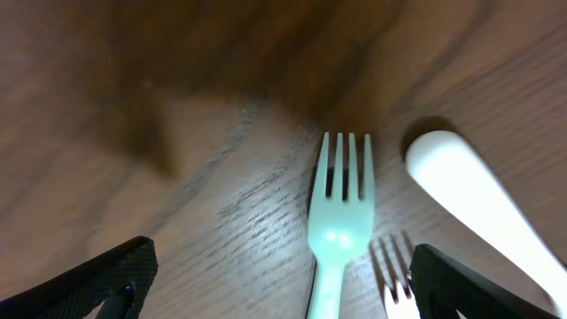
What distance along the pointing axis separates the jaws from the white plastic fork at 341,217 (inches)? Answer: Estimated 0.7 in.
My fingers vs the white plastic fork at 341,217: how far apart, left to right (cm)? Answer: Best guess: 2.3 cm to the right.
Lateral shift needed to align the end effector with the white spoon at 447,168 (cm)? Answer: About 6.3 cm to the right, I think.
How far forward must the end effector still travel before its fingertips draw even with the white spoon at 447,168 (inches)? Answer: 1.0 in from the fingertips.
